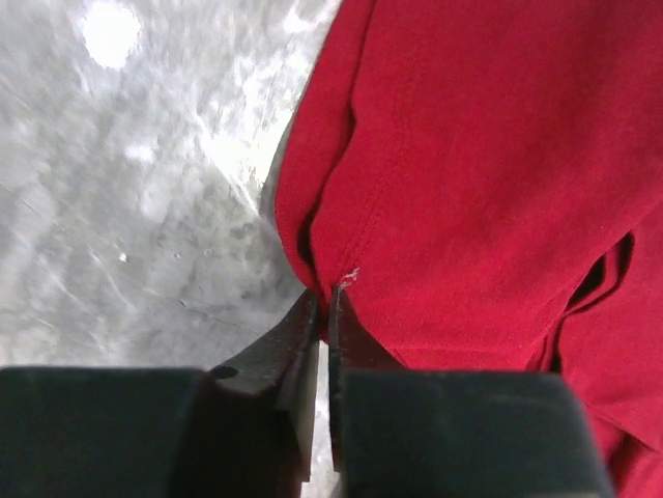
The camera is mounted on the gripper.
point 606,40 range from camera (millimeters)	155
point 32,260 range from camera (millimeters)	124
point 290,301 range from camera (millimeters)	156
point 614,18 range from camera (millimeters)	155
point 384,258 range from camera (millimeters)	156
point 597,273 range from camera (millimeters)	187
